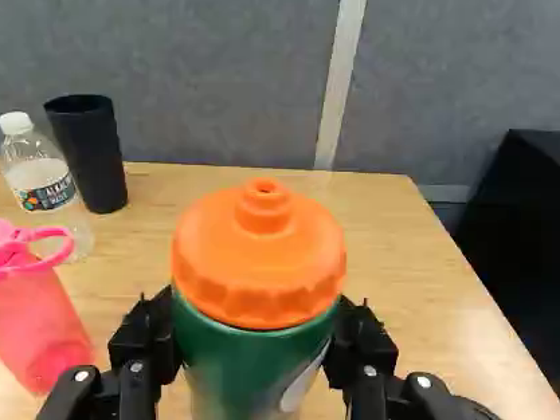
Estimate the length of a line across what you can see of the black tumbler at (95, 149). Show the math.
Physical span ≈ 18.0 cm
Opposite edges: (74, 94), (117, 208)
Apparent span = √((117 - 74)² + (208 - 94)²) = 122 px
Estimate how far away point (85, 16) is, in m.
0.535
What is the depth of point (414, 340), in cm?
35.9
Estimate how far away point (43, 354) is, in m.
0.267
